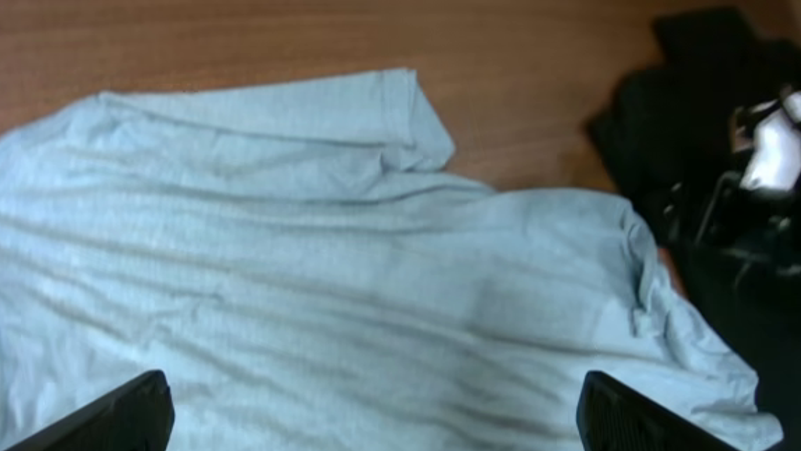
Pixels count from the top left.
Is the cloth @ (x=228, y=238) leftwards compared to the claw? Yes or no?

Yes

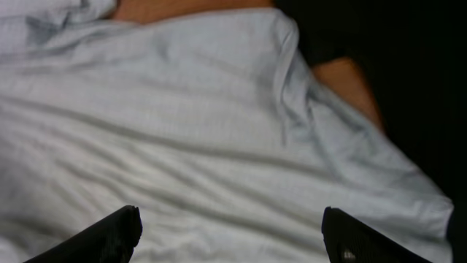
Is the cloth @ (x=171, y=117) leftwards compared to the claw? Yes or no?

Yes

